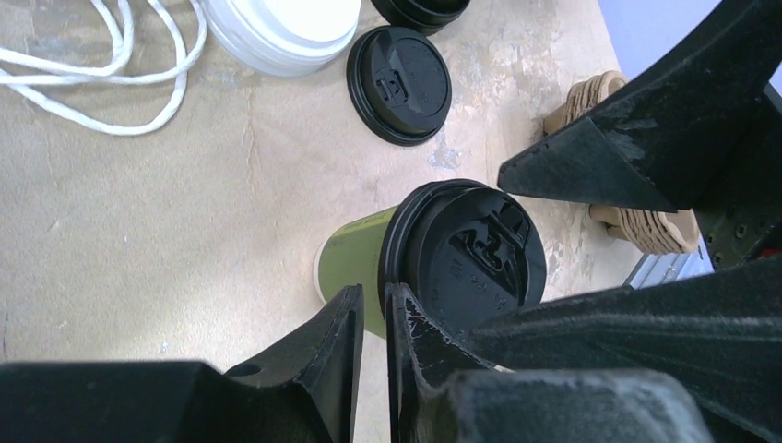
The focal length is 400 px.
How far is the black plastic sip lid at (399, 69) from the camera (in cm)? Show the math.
Physical size ≈ 8.4 cm
Opposite edges: (399, 28), (399, 144)
Size in pixels = 144 - 28 = 116 px
Distance = focal length × physical size / size in pixels = 400 × 8.4 / 116 = 29.0 cm
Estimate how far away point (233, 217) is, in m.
0.228
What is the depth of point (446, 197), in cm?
16.7
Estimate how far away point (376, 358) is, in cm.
27.5
